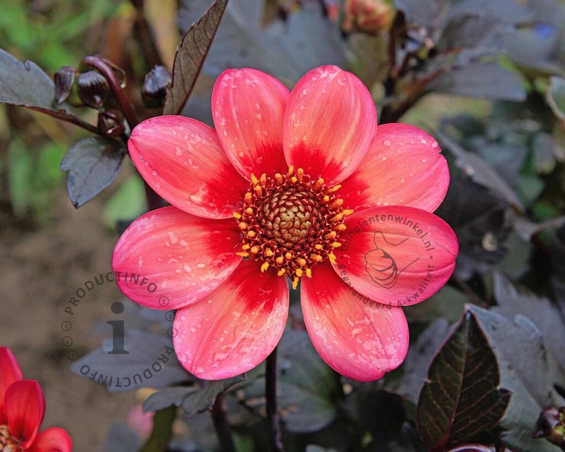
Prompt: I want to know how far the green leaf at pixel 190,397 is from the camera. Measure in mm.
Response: 254

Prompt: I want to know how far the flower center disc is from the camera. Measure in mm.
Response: 252

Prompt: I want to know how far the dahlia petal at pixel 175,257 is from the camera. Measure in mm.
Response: 229

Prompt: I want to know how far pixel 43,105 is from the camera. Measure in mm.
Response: 243

